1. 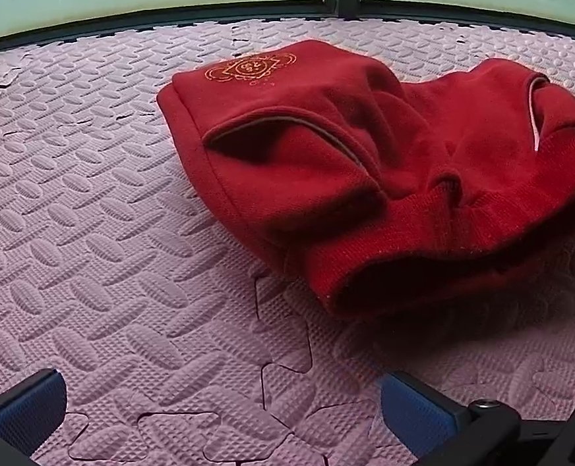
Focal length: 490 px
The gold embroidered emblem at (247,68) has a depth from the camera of twelve inches.
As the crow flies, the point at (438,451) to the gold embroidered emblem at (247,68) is eleven inches.
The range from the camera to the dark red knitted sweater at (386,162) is nine inches.
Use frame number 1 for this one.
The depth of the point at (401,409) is five inches.
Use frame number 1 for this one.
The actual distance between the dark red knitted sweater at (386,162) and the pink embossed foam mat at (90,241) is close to seven inches.
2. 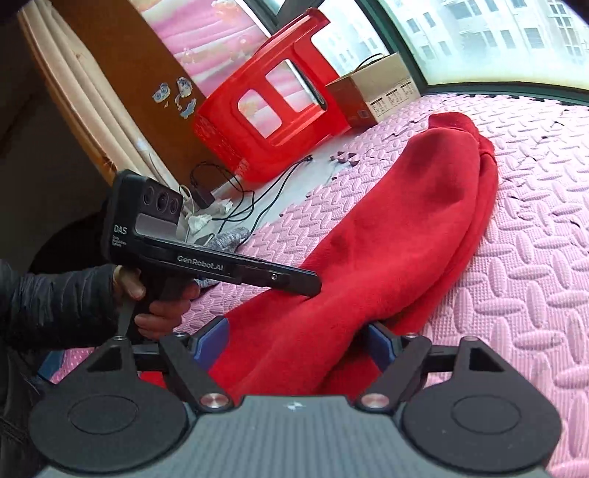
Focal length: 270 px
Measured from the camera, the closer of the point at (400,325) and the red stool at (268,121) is the point at (400,325).
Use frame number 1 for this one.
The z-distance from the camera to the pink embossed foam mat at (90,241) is eleven inches.
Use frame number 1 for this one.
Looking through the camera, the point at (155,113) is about sixteen inches away.
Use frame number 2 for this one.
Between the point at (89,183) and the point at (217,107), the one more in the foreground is the point at (217,107).
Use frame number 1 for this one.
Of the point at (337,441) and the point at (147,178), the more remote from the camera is the point at (147,178).
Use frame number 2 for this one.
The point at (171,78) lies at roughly thirty-three inches from the camera.
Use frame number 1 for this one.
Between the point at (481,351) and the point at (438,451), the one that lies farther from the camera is the point at (481,351).
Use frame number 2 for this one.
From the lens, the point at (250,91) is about thirty-eight inches away.
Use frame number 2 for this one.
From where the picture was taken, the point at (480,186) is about eight inches away.
